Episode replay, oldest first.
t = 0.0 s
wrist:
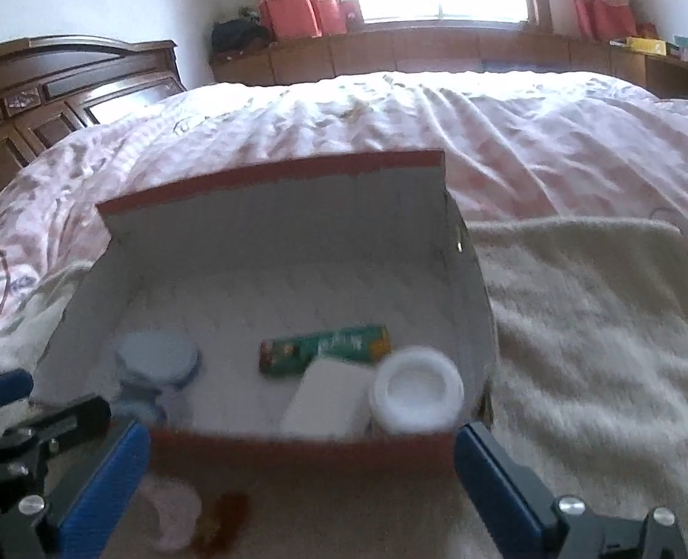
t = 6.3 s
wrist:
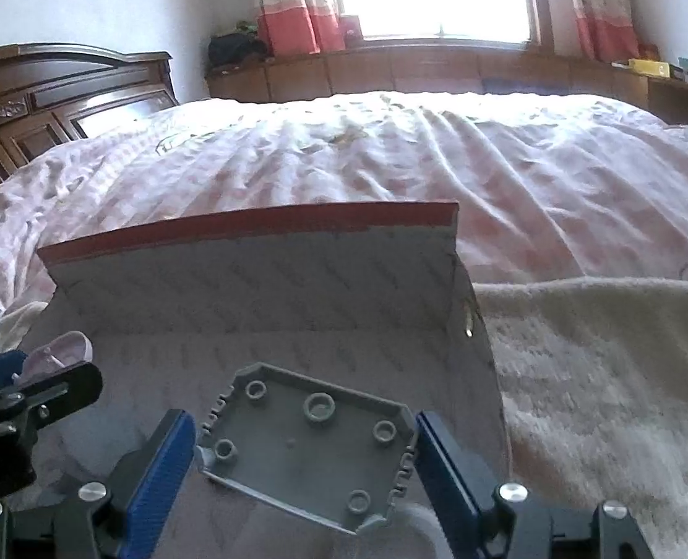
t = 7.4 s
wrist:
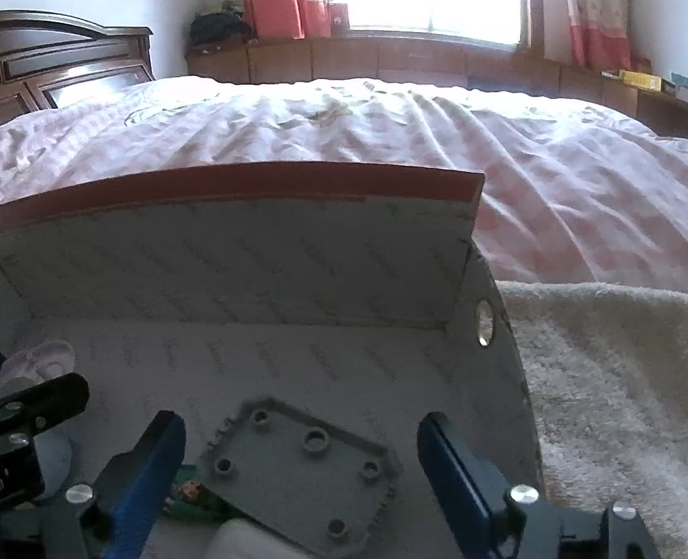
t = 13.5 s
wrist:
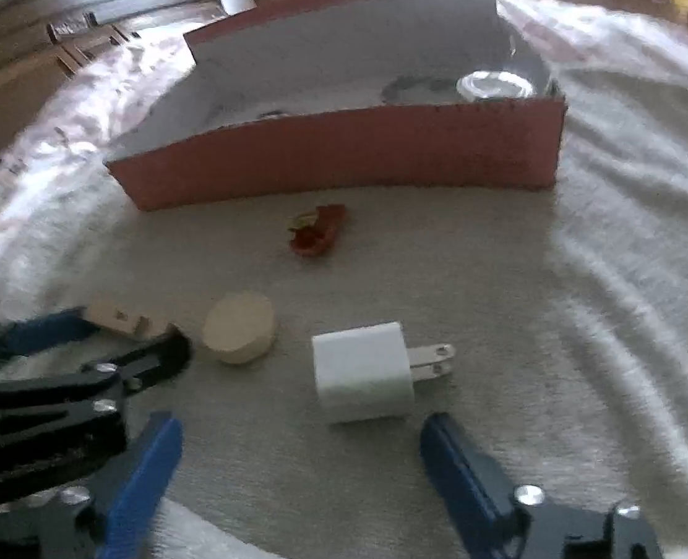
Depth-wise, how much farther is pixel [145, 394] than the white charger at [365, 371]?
~3.6 cm

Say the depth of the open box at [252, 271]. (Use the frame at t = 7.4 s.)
~16.5 cm

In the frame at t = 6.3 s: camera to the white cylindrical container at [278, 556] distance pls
~12.1 cm

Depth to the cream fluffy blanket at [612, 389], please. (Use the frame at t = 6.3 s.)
~17.3 cm

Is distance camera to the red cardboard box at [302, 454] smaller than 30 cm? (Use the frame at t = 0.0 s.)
Yes

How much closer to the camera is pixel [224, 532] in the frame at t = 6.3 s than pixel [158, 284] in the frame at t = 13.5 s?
5.1 cm

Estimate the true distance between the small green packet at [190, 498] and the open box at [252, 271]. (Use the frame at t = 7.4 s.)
~9.9 cm

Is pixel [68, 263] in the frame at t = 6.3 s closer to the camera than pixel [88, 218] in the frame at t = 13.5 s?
Yes

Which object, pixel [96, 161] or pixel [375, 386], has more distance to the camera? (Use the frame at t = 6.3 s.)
Pixel [96, 161]

